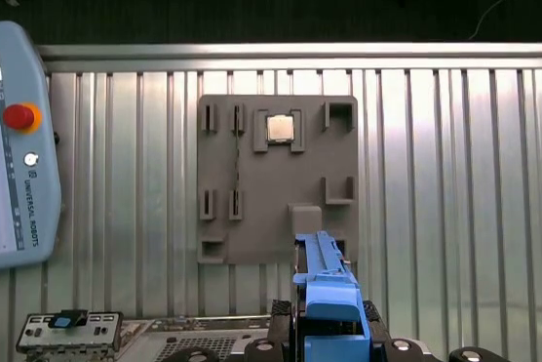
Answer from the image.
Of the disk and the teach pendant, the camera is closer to the disk.
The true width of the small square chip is 33 millimeters.
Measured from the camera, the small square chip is 489 millimeters away.
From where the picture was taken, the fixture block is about 496 millimeters away.
